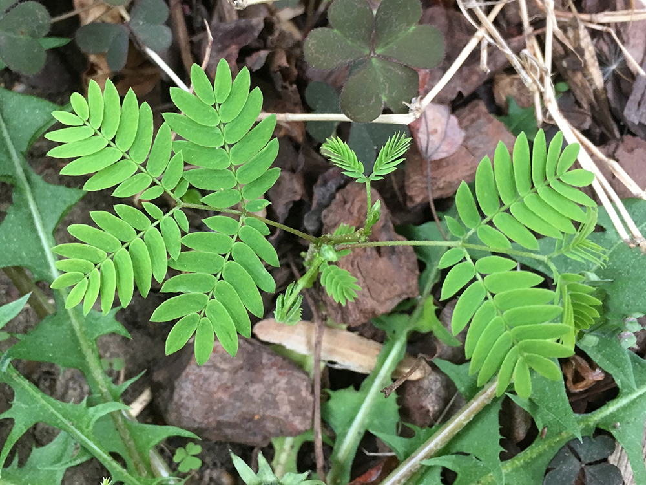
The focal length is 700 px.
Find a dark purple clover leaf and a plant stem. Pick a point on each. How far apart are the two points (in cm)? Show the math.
Dark purple clover leaf: pixel (105, 42), depth ≈ 19.1 cm
Plant stem: pixel (260, 218), depth ≈ 16.4 cm
Difference in the image plane ≈ 6.6 cm
Depth difference = 19.1 - 16.4 = 2.7 cm
Total distance = √(difference in the image plane² + depth difference²) = √(6.6² + 2.7²) = 7.1 cm
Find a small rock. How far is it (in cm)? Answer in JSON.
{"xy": [236, 395], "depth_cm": 20.3}
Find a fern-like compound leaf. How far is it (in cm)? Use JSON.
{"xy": [168, 233], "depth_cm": 15.9}
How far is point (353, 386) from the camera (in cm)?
21.4
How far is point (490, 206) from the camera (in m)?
0.166
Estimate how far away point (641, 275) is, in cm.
19.0
